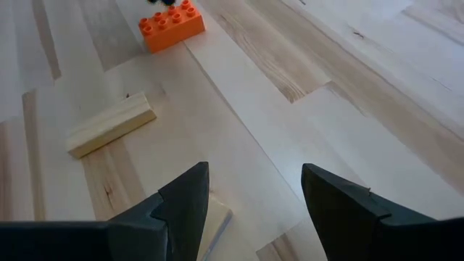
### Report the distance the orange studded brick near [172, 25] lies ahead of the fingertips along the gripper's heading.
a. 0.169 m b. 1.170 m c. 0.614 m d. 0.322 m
a

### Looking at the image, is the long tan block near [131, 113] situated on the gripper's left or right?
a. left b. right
a

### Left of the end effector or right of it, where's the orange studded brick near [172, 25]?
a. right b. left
b

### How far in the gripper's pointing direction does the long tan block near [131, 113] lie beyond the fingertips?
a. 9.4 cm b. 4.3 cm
a

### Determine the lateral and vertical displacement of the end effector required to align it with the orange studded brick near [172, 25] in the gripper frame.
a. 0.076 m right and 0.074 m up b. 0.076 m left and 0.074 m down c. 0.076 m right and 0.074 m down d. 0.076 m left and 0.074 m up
d

